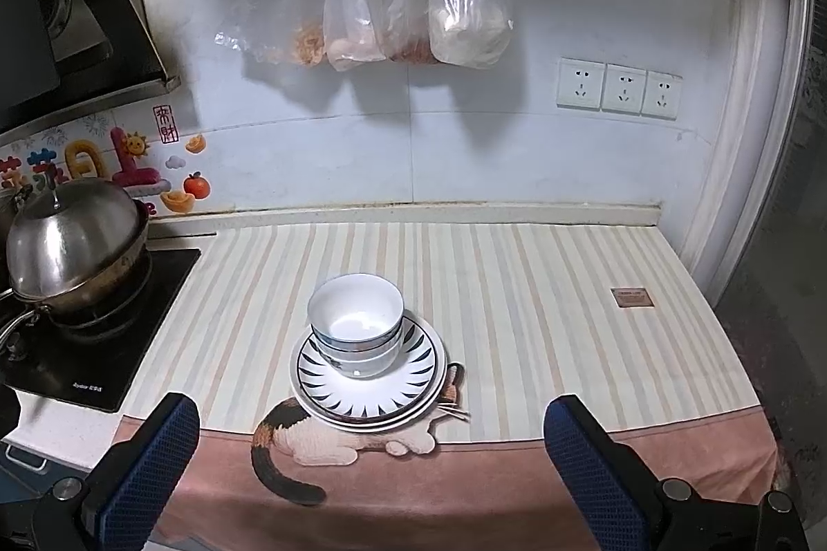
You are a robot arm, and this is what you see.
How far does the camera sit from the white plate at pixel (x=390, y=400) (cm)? 51.8 cm
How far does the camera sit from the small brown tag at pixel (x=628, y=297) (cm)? 64.8 cm
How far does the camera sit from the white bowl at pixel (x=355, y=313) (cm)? 56.7 cm
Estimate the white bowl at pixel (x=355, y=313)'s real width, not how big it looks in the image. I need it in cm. 11.7 cm
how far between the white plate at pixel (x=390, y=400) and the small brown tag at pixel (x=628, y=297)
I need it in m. 0.457 m
